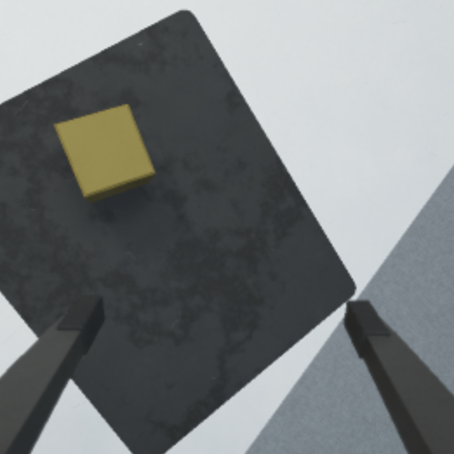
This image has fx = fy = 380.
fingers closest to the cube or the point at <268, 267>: the cube
